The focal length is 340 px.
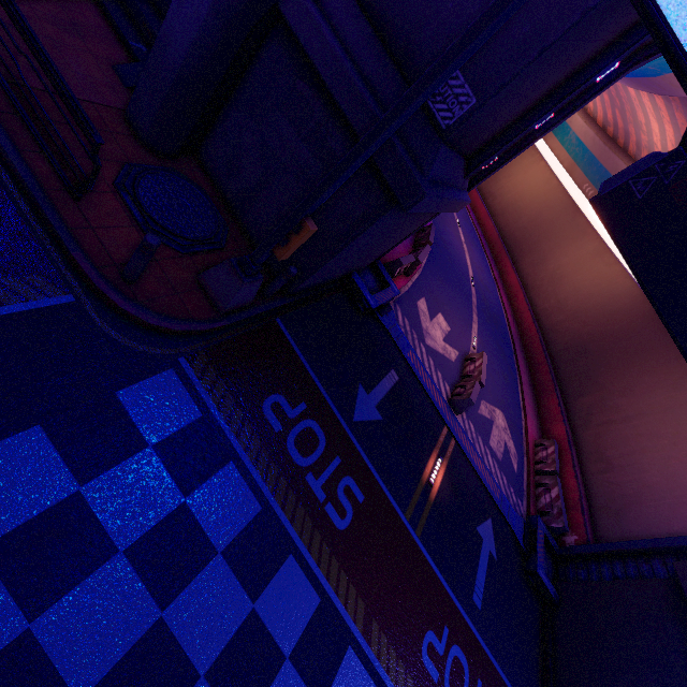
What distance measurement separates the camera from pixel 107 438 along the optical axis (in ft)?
15.0

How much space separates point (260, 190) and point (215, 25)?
106 inches

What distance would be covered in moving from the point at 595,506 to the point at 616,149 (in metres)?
26.1

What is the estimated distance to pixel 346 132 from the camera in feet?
20.7

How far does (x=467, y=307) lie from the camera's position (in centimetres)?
1977

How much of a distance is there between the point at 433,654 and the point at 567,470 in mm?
12450

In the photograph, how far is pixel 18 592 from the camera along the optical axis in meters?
3.47

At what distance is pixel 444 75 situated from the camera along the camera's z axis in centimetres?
401

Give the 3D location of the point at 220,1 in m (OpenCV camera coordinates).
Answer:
(-1.93, -5.36, 5.38)

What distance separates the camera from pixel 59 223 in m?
5.16

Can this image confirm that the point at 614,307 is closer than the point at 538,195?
Yes

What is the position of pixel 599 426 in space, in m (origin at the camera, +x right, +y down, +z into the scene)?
(13.08, 4.25, 17.55)

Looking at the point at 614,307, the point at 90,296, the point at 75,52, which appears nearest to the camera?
the point at 90,296

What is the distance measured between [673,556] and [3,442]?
16.4 m

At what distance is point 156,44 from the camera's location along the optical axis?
6.12 meters

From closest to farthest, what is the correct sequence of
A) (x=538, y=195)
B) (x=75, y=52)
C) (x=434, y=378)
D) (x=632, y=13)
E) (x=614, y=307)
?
(x=632, y=13)
(x=75, y=52)
(x=434, y=378)
(x=614, y=307)
(x=538, y=195)

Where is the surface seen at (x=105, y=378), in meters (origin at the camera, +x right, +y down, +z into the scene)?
(-3.38, 0.50, 4.88)

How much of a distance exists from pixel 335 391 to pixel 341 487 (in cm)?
219

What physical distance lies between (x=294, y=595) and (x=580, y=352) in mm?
23485

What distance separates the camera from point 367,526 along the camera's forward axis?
7160 millimetres

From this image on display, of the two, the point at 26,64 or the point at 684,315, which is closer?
the point at 684,315

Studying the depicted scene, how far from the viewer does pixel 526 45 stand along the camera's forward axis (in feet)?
16.8

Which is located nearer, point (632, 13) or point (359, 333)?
point (632, 13)
